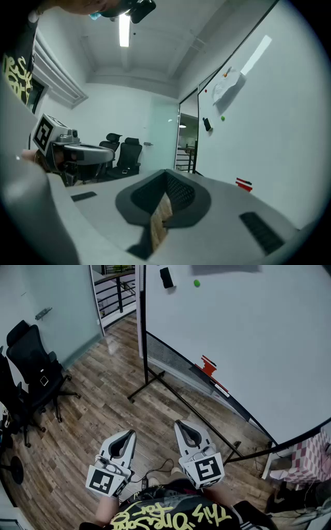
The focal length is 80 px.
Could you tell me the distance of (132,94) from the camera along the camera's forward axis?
1.680m

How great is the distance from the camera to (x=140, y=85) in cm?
175.1

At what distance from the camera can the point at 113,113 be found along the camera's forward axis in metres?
1.537

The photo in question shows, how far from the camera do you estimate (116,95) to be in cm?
158.1

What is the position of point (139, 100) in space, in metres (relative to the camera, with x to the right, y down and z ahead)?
(-0.623, -0.713, 1.710)

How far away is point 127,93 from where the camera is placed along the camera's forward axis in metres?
1.653

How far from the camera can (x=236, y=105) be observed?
0.937 ft

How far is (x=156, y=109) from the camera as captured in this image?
179.6 cm

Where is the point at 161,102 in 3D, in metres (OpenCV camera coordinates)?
(-0.107, -0.706, 1.840)

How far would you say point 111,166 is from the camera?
1.152m

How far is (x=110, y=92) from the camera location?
5.082 feet
